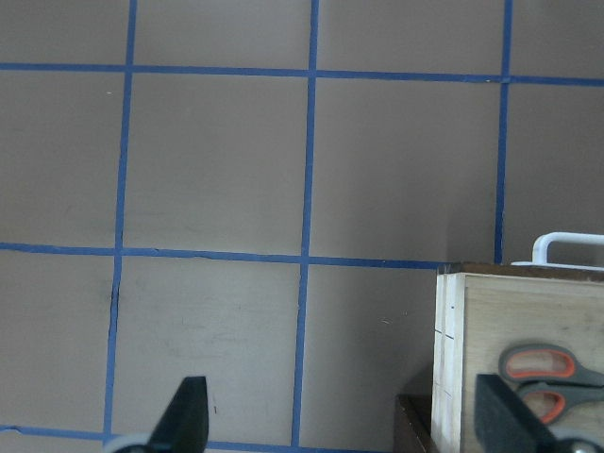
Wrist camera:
What distance lies between the scissors and the tips of the gripper? Answer in a sentence.

Distance is 13.7 inches.

